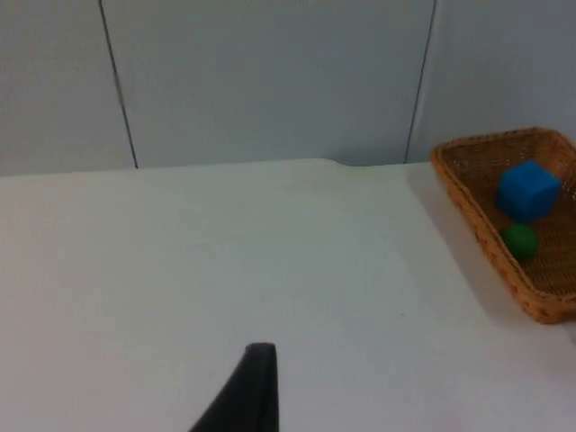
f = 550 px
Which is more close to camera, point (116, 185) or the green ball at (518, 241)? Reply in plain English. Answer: Comparing point (116, 185) with the green ball at (518, 241), the nearer to the camera is the green ball at (518, 241).
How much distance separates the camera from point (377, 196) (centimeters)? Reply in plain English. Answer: Point (377, 196) has a depth from the camera of 75.2 centimeters.
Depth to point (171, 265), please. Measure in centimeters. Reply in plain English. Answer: Relative to the camera, point (171, 265) sits at a depth of 64.3 centimeters.
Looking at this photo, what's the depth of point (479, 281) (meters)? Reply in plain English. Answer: Point (479, 281) lies at roughly 0.637 meters from the camera.
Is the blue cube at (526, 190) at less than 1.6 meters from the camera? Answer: Yes.
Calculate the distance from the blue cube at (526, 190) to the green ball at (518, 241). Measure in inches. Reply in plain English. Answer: From the blue cube at (526, 190) to the green ball at (518, 241) it is 2.9 inches.
